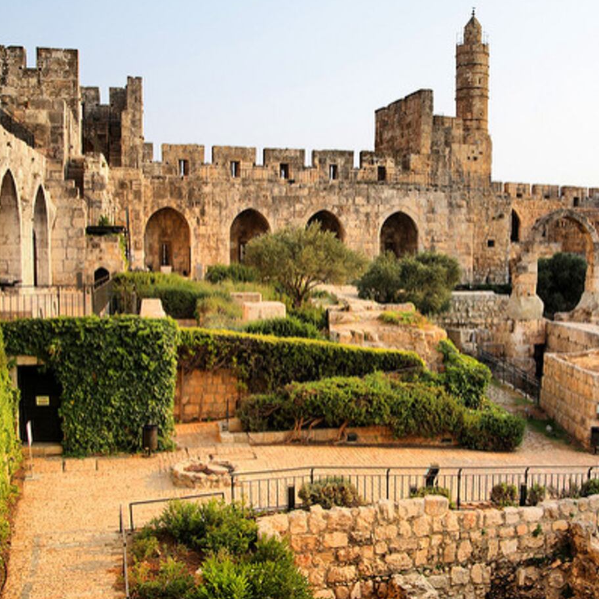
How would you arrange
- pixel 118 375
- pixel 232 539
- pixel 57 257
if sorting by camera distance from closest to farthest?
pixel 232 539, pixel 118 375, pixel 57 257

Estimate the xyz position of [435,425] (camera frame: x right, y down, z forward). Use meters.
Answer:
(2.50, 2.32, 13.24)

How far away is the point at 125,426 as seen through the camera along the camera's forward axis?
11858 millimetres

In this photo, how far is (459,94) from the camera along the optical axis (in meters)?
31.4

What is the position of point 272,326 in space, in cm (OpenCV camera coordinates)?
(-59, 57, 1564)

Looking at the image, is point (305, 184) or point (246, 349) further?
point (305, 184)

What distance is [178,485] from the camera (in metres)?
10.2

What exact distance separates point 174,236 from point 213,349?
15128 mm

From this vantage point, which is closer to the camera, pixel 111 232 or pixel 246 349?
pixel 246 349

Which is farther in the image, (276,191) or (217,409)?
(276,191)

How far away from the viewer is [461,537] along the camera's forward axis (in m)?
9.09

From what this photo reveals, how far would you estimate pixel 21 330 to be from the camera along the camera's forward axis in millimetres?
11238

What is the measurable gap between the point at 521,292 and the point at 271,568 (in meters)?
16.5

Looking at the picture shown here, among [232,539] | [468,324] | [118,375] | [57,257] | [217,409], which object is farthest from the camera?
[468,324]

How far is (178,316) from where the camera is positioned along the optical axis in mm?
18440

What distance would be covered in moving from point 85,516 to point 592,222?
1249 inches

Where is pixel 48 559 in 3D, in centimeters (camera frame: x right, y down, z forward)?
(-266, 275, 762)

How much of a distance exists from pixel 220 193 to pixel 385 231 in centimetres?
809

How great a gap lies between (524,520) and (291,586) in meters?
3.99

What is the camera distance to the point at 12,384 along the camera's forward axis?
11.2 m

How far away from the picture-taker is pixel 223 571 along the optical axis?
6.59 m

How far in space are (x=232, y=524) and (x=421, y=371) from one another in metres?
7.61

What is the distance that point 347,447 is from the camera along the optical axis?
12.9 metres
